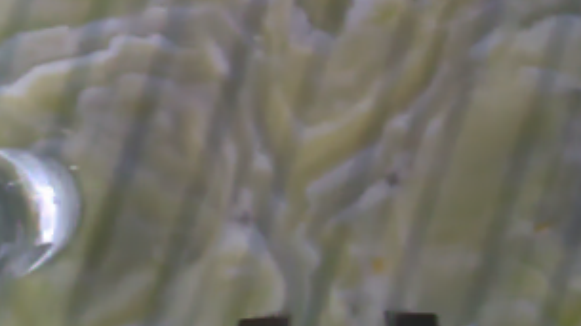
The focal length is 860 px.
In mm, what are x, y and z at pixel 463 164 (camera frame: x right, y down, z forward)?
(92, 1, 455)

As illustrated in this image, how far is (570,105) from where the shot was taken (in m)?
0.449

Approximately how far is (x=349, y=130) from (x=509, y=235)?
0.334 ft

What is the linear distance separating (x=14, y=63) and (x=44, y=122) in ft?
0.116

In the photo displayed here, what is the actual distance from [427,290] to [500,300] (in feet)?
0.127

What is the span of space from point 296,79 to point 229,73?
0.036 meters

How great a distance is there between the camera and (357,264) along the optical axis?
462mm

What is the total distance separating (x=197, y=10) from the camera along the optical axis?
0.459m

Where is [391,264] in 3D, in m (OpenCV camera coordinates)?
(0.054, 0.054, 0.461)

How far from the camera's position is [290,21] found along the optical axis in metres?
0.456

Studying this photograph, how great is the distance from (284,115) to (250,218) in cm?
5.8

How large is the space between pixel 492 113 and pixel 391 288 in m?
0.108

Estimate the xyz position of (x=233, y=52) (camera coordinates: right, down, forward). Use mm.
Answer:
(-31, -59, 459)

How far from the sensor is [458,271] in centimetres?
45.9

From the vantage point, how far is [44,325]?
475mm

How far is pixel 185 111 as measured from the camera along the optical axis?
46.3 centimetres

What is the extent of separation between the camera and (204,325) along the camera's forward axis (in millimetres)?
468

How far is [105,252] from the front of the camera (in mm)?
471
